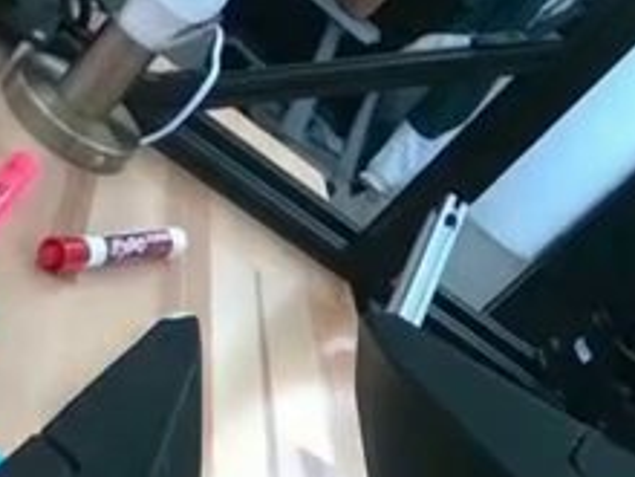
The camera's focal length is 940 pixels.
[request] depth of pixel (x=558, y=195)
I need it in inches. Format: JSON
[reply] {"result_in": 145.4}
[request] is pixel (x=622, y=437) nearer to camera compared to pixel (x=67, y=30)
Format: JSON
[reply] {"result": false}
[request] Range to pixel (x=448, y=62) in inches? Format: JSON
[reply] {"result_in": 25.9}
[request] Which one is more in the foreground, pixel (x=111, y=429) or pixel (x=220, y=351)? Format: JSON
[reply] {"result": "pixel (x=111, y=429)"}
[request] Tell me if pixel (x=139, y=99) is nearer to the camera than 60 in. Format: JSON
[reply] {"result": true}
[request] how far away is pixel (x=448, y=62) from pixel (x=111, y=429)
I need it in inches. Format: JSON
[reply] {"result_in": 24.0}
